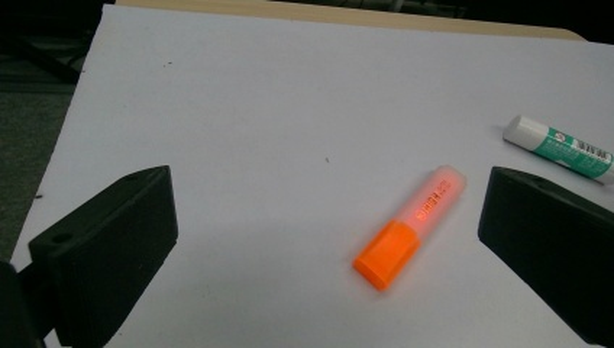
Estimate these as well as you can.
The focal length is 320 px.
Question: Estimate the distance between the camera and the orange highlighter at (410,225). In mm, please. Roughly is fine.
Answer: From the look of it, the orange highlighter at (410,225) is 203 millimetres from the camera.

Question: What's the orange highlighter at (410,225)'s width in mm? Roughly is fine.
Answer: Side to side, the width of the orange highlighter at (410,225) is about 23 millimetres.

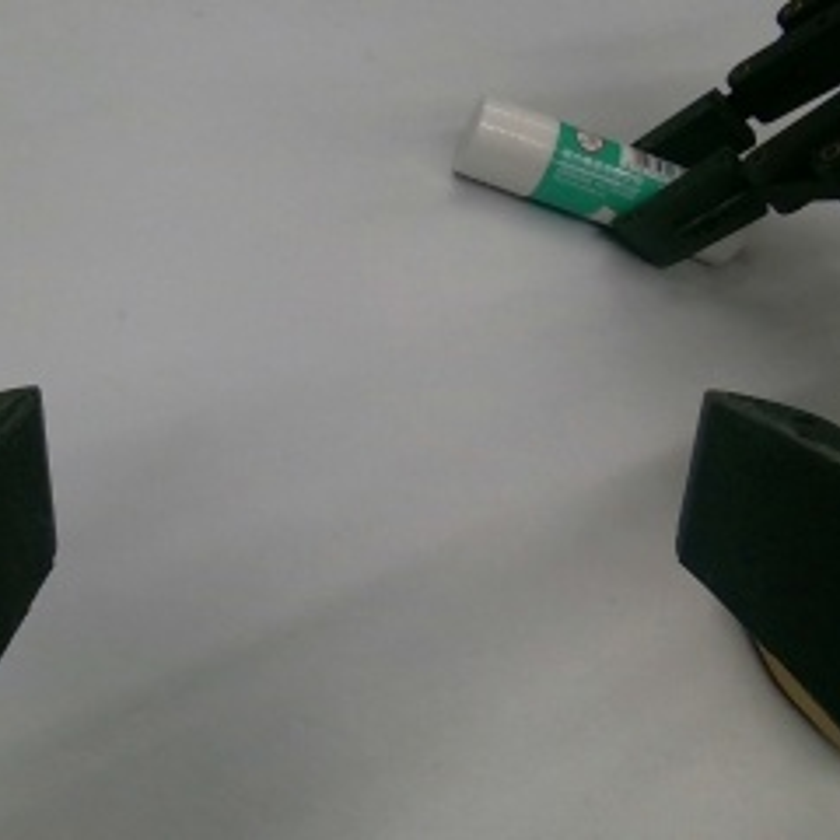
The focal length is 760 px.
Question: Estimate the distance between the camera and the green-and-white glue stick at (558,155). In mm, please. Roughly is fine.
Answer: From the look of it, the green-and-white glue stick at (558,155) is 236 millimetres from the camera.

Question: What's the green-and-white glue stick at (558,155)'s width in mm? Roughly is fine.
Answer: Side to side, the width of the green-and-white glue stick at (558,155) is about 24 millimetres.

